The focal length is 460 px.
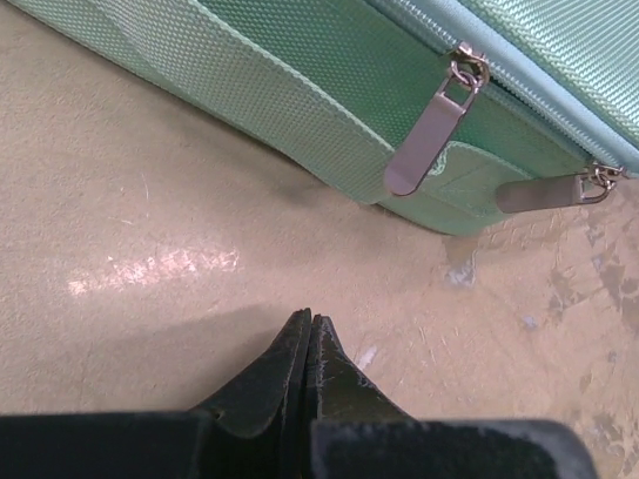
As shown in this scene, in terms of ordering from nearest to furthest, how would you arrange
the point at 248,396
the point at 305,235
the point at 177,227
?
the point at 248,396, the point at 177,227, the point at 305,235

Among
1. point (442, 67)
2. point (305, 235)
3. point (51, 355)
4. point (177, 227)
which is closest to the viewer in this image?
point (442, 67)

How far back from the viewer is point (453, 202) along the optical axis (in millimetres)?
161

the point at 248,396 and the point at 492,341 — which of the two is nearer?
the point at 248,396

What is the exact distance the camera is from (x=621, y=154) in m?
0.110

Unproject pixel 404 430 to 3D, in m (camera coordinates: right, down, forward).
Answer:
(0.006, 0.014, 0.032)

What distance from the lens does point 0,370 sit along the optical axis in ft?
0.400

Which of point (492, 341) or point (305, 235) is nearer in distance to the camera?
point (305, 235)

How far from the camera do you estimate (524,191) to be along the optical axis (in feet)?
0.443

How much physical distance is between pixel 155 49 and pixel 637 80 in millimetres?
125

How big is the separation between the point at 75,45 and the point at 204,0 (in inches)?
2.75

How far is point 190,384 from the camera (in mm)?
142

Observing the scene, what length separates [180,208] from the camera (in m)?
0.155

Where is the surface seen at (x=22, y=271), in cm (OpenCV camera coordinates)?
(-8.3, 0.9, 13.0)

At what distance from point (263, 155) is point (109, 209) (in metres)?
0.058

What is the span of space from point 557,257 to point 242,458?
24.2cm

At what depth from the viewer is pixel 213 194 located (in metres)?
0.162

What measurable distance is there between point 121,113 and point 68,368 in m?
0.082

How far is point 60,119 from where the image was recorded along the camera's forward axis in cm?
14.5

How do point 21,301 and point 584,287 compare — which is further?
point 584,287

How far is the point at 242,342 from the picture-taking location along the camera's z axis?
0.503ft

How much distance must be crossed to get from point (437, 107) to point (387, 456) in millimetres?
86

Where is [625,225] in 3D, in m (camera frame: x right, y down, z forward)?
(0.196, -0.009, 0.283)
